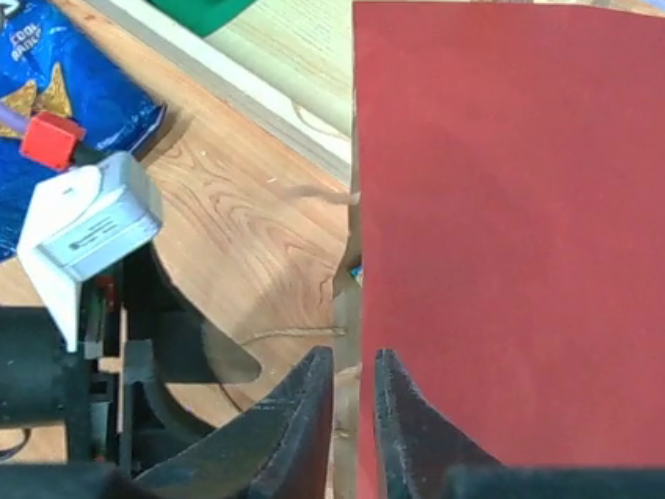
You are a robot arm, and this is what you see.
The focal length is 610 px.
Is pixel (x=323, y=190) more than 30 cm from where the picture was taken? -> yes
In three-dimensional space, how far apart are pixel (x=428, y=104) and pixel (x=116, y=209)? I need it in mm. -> around 144 mm
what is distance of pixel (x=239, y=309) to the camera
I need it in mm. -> around 456 mm
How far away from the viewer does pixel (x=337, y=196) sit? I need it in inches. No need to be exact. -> around 18 in
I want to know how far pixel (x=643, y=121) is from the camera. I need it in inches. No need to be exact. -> around 11 in
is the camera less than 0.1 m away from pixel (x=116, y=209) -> no
